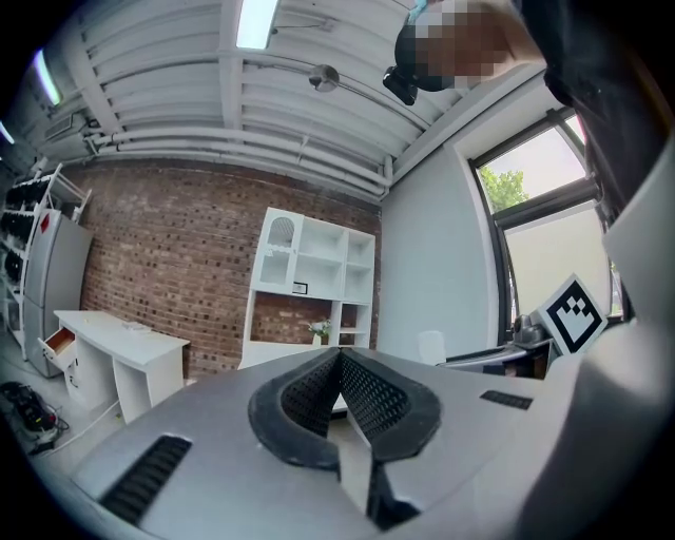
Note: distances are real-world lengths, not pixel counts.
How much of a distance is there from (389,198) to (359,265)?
1.13 metres

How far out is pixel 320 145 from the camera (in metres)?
1.56

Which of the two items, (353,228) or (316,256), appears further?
(353,228)

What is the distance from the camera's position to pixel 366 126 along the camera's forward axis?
1.30 metres

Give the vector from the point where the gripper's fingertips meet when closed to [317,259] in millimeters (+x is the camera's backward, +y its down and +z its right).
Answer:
(-1224, -120, -172)

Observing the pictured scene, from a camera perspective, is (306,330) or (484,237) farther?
(306,330)

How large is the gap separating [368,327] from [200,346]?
146.3 cm

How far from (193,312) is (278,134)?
6.486ft

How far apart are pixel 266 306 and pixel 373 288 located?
1146 millimetres

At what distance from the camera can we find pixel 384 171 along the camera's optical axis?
1.63 metres

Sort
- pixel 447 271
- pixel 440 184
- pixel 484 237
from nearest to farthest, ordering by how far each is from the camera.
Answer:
pixel 484 237, pixel 447 271, pixel 440 184

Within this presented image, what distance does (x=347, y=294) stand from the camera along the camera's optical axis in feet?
5.04

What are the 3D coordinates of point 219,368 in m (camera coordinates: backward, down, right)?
(-1.041, 0.865, -1.005)

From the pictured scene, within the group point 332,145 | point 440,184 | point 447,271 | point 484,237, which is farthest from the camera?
point 332,145

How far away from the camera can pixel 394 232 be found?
174.3 cm

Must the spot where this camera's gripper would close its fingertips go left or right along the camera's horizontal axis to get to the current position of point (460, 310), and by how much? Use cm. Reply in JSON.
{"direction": "right", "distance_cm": 87.3}

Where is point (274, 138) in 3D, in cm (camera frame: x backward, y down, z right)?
(-112.9, -115.0, -55.6)

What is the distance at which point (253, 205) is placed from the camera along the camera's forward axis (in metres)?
1.42

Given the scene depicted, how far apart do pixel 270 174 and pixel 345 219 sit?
0.99m

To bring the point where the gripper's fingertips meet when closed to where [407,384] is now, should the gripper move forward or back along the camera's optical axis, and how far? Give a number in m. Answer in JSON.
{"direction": "back", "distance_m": 0.057}

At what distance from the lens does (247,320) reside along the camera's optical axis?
983mm

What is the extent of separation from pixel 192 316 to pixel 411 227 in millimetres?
2206

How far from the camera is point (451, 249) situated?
1088mm

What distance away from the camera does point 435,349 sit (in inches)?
6.70

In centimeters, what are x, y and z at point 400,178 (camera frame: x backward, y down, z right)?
(-175.4, -111.1, 78.3)

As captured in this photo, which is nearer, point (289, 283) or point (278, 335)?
point (289, 283)

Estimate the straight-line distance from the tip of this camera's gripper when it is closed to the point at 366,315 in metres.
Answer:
1.34
